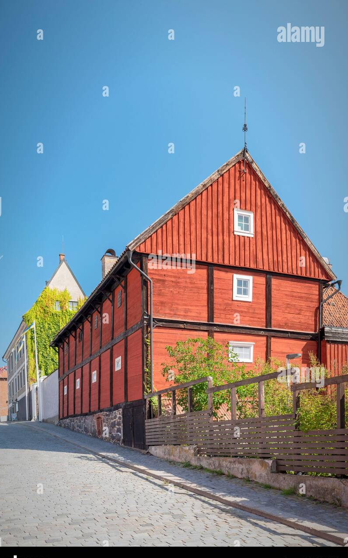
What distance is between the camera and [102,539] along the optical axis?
20.7 ft

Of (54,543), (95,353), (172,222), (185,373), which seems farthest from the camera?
(95,353)

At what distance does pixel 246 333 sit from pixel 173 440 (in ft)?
19.8

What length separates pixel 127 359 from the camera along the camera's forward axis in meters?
20.2

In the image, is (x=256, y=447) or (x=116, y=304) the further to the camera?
(x=116, y=304)

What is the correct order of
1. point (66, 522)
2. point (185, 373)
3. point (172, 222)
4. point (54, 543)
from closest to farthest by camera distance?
point (54, 543) → point (66, 522) → point (185, 373) → point (172, 222)

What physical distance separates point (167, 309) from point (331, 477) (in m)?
10.9

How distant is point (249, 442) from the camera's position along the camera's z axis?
10899 mm

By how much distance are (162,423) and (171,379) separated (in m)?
1.84

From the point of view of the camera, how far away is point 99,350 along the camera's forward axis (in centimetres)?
2493

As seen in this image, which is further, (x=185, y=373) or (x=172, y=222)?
(x=172, y=222)

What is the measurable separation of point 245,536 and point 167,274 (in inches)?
508

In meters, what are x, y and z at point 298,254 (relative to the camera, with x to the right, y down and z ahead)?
(4.97, -0.97, 21.75)

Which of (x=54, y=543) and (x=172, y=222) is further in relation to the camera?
(x=172, y=222)

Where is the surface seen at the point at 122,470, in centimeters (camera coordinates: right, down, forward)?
(-129, 479, 1359)

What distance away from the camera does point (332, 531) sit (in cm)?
654

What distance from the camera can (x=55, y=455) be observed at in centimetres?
1718

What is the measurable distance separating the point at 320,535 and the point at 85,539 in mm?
2783

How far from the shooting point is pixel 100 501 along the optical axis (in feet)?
29.7

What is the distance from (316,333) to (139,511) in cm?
1484

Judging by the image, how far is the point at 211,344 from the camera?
662 inches

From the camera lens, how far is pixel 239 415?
45.1 feet

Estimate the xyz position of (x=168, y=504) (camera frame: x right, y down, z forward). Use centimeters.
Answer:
(-8, 363, 870)
